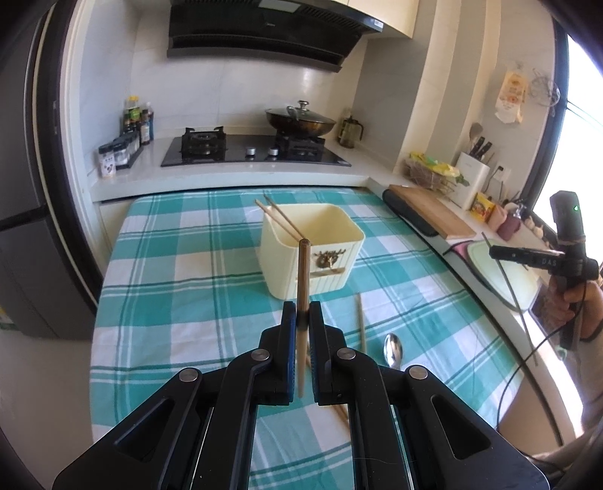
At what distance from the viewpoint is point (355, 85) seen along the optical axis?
1.135 meters

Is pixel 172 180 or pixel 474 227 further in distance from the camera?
pixel 474 227

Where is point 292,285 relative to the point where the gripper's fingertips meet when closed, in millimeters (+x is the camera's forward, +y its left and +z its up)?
(267, 12, -27)

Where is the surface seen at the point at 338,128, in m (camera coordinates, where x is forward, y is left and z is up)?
(1.290, -0.244, 0.749)

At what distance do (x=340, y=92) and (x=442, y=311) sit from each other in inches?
50.66

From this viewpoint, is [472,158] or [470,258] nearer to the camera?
[470,258]

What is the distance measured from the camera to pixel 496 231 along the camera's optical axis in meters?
0.790

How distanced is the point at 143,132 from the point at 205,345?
1020 millimetres

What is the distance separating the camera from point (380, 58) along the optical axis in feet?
2.971

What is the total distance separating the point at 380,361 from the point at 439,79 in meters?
1.214

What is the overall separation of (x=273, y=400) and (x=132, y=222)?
629 mm

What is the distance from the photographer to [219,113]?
3.316ft

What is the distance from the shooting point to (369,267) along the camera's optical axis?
0.537m

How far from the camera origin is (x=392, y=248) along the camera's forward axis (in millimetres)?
620

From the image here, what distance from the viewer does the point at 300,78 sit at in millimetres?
1024

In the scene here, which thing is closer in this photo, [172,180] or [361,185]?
[172,180]

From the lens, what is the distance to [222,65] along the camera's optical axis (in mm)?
839

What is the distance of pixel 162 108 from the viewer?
2.816 feet

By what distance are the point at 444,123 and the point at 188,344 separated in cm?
130.0

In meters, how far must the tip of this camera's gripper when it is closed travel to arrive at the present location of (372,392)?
0.080

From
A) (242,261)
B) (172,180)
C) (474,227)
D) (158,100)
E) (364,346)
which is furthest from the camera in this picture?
(158,100)

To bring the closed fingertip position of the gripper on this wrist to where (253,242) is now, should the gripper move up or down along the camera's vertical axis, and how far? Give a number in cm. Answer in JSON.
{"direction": "up", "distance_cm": 5.0}

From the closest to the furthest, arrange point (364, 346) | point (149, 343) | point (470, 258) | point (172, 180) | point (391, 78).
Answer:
1. point (149, 343)
2. point (364, 346)
3. point (470, 258)
4. point (172, 180)
5. point (391, 78)

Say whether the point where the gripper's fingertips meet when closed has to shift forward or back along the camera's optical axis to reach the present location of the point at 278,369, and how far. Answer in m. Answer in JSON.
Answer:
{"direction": "back", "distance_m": 0.059}

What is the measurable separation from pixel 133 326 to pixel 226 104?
44.01 inches

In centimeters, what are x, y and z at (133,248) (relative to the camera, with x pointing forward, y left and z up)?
(43.4, 38.0, 0.1)

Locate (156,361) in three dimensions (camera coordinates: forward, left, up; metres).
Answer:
(0.273, 0.214, -0.169)
